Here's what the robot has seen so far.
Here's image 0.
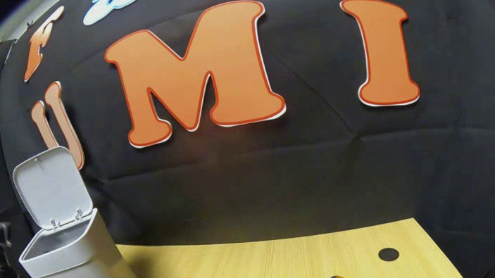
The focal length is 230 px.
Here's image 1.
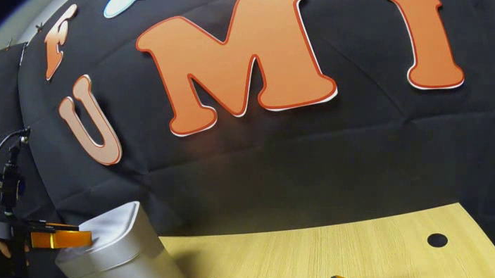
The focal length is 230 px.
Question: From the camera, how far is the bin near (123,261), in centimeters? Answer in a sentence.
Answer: The distance between the camera and the bin near (123,261) comes out to 32.4 centimetres.

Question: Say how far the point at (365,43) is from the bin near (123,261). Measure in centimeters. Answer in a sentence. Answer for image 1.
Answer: The bin near (123,261) lies at a distance from the point at (365,43) of about 66.8 centimetres.

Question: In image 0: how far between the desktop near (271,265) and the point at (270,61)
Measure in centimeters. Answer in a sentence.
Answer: Measured point to point, the desktop near (271,265) and the point at (270,61) are 57.4 centimetres apart.

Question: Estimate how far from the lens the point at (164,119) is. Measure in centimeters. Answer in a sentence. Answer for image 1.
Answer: The point at (164,119) lies at roughly 54.7 centimetres from the camera.

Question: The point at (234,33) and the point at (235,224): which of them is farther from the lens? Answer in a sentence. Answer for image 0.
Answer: Of the pair the point at (234,33) and the point at (235,224), the one farther out is the point at (235,224).

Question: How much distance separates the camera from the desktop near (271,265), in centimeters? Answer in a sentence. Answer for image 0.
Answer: By my estimate, the desktop near (271,265) is 52.2 centimetres from the camera.

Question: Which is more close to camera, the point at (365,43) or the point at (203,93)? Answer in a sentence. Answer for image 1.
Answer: Between the point at (365,43) and the point at (203,93), the one closer to the camera is the point at (365,43).

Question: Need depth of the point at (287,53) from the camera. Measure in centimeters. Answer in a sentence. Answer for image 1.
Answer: Relative to the camera, the point at (287,53) sits at a depth of 42.0 centimetres.

